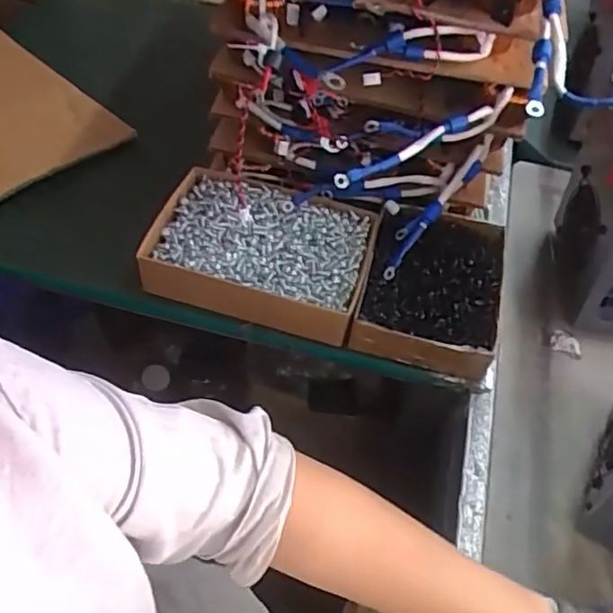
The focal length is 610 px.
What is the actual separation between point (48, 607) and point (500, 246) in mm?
510

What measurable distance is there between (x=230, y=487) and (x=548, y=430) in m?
0.326

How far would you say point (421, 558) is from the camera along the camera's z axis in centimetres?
39.5

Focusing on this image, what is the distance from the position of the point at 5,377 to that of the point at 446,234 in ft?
1.551

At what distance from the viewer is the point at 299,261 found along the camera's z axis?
603 millimetres

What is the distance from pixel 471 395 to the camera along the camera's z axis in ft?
1.842

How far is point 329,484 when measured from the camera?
41.3 centimetres

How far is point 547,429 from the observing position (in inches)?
21.91

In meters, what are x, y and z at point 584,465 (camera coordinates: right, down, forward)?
(0.241, 0.138, 0.531)

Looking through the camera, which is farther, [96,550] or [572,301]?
[572,301]

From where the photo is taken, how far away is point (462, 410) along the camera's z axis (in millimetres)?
557

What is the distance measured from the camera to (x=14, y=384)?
27.2 centimetres

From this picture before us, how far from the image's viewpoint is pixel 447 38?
52.5cm

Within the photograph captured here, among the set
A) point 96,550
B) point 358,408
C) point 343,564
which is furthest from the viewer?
point 358,408

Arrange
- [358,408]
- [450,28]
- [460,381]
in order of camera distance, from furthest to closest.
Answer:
[358,408]
[460,381]
[450,28]

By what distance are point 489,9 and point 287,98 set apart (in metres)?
0.194

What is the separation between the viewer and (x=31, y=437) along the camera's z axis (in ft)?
0.858

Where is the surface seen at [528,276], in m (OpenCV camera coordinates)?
(0.244, -0.033, 0.671)

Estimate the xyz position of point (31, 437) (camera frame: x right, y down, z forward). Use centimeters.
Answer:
(-11.8, 5.6, 26.2)

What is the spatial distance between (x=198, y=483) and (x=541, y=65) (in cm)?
40.4

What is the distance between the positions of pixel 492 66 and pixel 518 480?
372mm

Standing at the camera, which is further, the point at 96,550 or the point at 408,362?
the point at 408,362

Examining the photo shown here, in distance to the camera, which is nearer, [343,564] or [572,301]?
[343,564]
